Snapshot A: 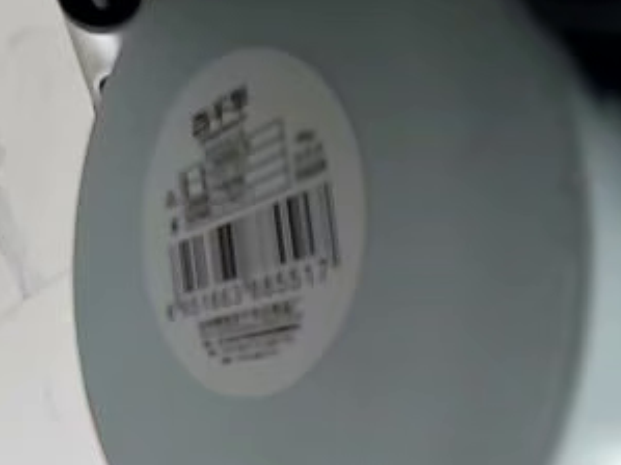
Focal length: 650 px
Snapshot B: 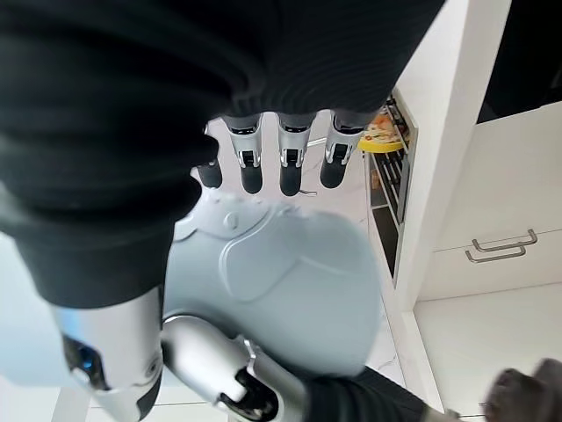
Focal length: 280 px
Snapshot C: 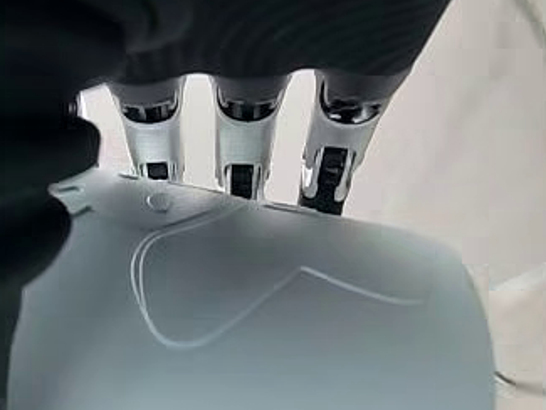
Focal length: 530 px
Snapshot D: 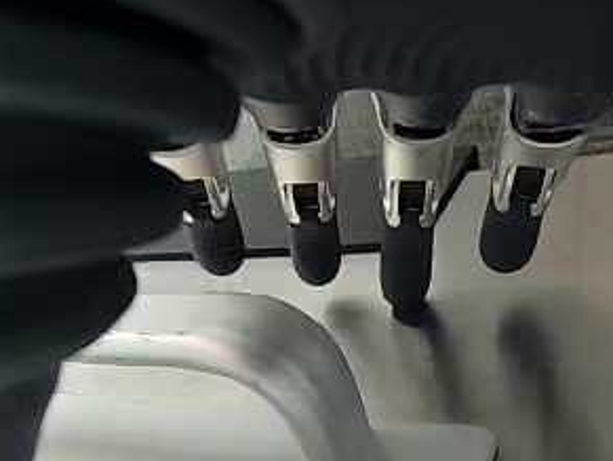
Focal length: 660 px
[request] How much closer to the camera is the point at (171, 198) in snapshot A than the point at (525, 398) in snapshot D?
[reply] 66 mm
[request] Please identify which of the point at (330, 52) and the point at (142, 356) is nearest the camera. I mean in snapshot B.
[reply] the point at (330, 52)
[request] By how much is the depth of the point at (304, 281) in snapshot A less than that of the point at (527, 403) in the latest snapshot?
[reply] 79 mm
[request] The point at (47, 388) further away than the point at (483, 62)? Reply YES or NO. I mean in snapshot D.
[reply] NO
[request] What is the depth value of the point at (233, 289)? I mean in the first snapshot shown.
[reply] 76 mm
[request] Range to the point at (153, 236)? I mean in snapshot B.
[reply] 62 mm
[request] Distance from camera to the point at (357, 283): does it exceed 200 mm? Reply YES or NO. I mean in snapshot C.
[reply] NO
